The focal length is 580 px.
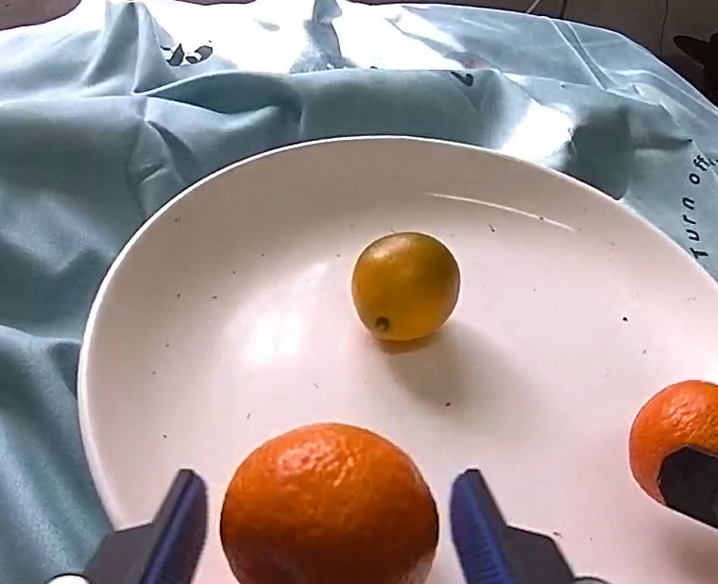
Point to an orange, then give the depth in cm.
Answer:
[332,527], 9.7 cm

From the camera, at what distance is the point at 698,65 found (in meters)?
1.087

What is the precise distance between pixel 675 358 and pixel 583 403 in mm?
58

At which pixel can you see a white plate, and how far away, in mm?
(100, 338), 162 mm

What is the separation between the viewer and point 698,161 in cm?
34.5

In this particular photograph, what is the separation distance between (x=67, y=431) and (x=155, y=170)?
5.18 inches

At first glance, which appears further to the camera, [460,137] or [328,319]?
[460,137]

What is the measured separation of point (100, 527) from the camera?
0.467 ft

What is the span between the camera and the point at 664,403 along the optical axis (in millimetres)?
148

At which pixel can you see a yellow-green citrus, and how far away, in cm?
(407, 286), 19.6 cm

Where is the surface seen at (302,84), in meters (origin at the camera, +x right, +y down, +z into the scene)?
(-0.028, -0.109, 0.289)

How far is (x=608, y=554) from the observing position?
0.160 meters

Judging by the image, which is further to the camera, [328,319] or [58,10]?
[58,10]

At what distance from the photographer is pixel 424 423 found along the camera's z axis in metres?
0.191

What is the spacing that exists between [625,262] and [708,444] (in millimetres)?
139

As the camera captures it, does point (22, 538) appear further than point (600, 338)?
No

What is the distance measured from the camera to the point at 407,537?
0.331 feet

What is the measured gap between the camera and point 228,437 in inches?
6.84

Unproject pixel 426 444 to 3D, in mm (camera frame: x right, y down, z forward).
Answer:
(22, 50, 185)

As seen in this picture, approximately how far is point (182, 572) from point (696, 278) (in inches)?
9.49
